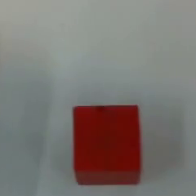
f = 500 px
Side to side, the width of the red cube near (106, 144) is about 48mm.
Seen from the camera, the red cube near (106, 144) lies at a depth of 355mm.
